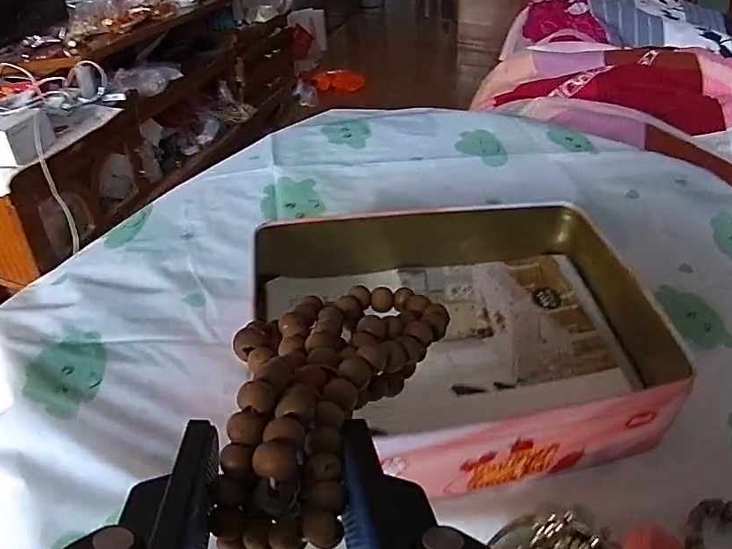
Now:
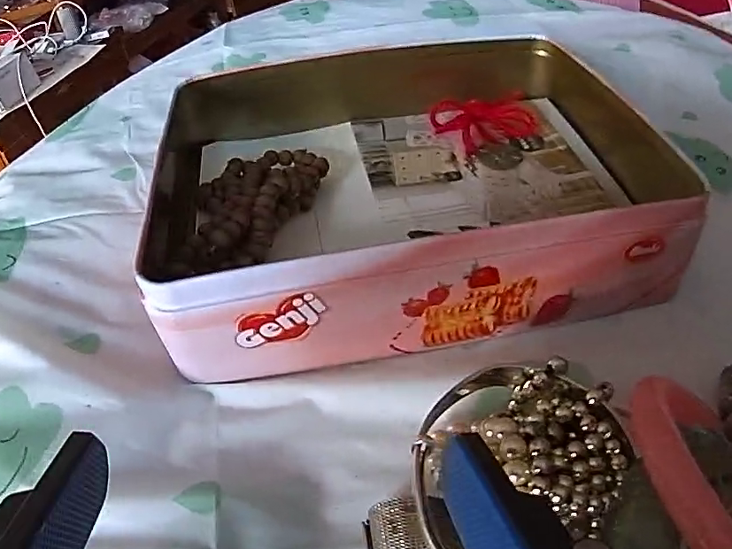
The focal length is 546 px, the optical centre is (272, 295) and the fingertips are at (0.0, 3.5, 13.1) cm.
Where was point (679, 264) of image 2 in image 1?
[666, 424]
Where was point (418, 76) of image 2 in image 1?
[461, 234]
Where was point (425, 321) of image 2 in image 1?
[473, 474]
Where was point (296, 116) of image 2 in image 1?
[351, 261]
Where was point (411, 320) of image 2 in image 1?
[463, 474]
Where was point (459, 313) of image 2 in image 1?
[499, 469]
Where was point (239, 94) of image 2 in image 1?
[305, 238]
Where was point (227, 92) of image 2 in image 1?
[295, 236]
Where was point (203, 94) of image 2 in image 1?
[275, 236]
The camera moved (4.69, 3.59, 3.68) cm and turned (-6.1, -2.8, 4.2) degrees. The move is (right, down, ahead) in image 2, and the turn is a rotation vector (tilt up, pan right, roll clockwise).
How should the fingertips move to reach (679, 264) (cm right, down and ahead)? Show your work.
Same point in image 1: (666, 424)
Lens distortion: too large to triangulate
Estimated depth ≈ 15.3 cm
Right of the camera ≈ 14.4 cm
Down from the camera ≈ -1.1 cm
From the fingertips = (right, down, depth) - fingertips = (14.4, -1.1, 15.3) - (0.0, 3.5, 13.1) = (14.4, -4.6, 2.2) cm
If I closed now, would that point be between the fingertips? no
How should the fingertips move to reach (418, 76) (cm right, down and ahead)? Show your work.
Same point in image 1: (461, 234)
Lens distortion: too large to triangulate
Estimated depth ≈ 25.7 cm
Right of the camera ≈ 7.5 cm
Down from the camera ≈ -11.2 cm
From the fingertips = (right, down, depth) - fingertips = (7.5, -11.2, 25.7) - (0.0, 3.5, 13.1) = (7.5, -14.7, 12.6) cm
If I closed now, would that point be between the fingertips? no
